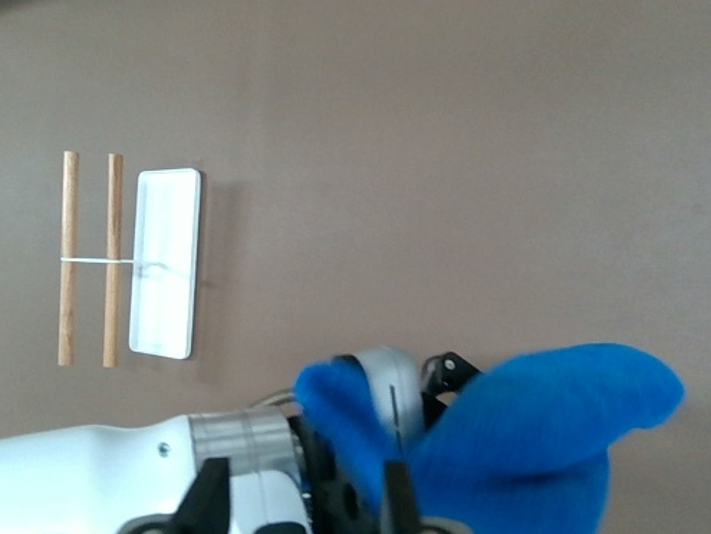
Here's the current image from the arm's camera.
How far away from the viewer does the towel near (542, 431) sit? It's about 22.5 centimetres away.
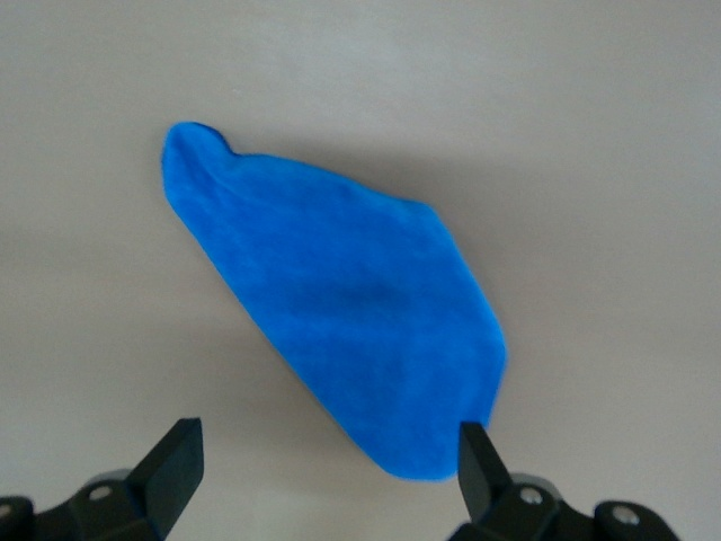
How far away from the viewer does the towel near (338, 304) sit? It's about 35.9 centimetres away.
